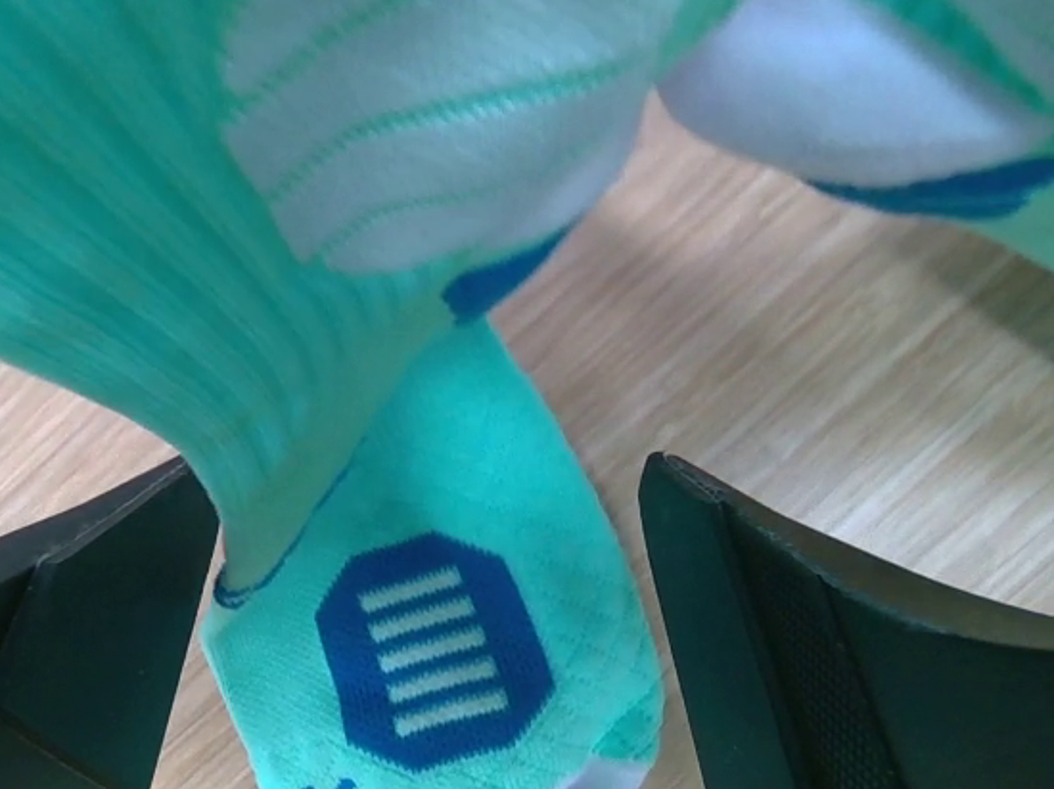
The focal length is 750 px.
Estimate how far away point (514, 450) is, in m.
0.175
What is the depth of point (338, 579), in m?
0.167
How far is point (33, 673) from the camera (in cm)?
8.3
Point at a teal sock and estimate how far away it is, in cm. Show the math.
Position in the image: (437, 676)
Edge pixels: (233, 712), (620, 549)
Size in the image = sqrt((620 - 233)**2 + (712 - 549)**2) = 420 px
Actual size ~ 9.3 cm
Depth = focal length * actual size / size in the image = 750 * 9.3 / 420 = 16.6 cm
